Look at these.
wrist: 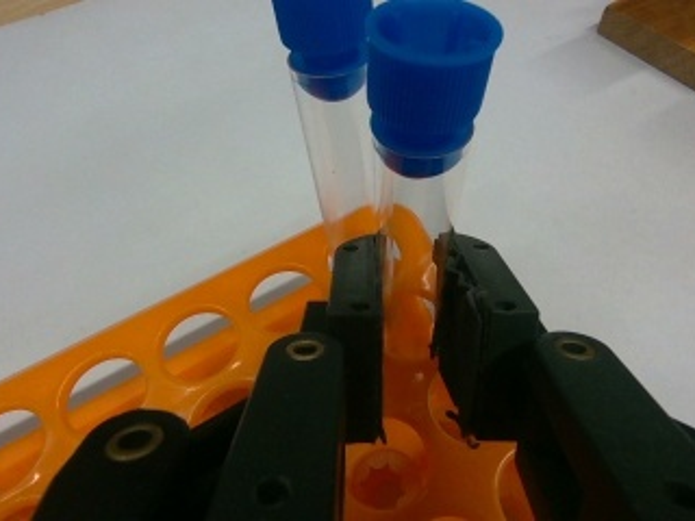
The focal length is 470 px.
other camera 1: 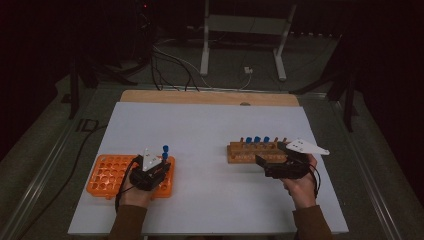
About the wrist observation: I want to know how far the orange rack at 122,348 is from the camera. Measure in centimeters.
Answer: 11.4 cm
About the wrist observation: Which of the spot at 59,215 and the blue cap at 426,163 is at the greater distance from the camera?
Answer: the spot at 59,215
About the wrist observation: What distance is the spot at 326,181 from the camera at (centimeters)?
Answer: 8.7 cm
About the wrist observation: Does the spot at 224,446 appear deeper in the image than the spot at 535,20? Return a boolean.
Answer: false
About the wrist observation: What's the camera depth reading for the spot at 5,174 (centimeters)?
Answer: 22.4 cm
